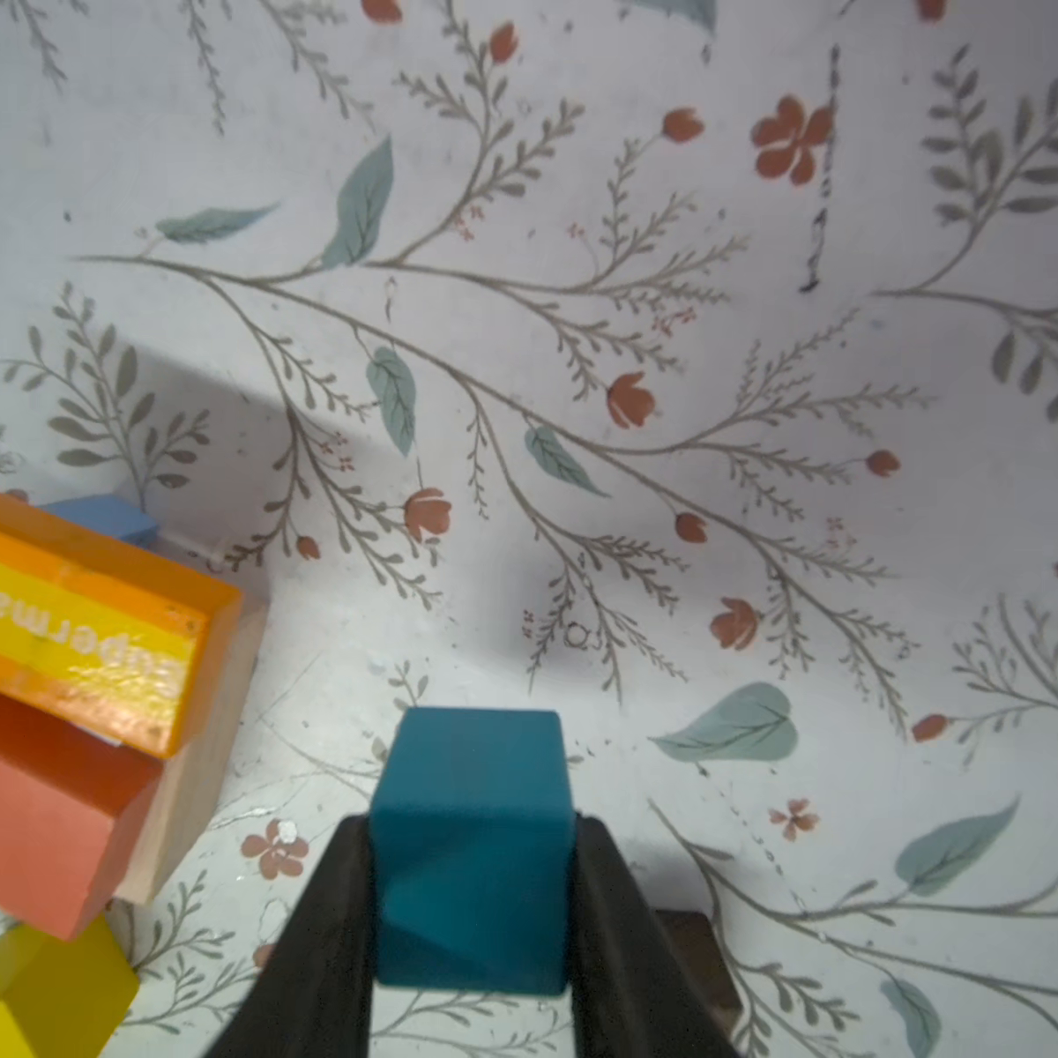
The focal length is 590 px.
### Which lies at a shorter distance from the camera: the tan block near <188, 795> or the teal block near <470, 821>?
The teal block.

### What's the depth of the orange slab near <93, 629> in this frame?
~105 millimeters.

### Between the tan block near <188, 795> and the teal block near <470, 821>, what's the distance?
~82 millimeters.

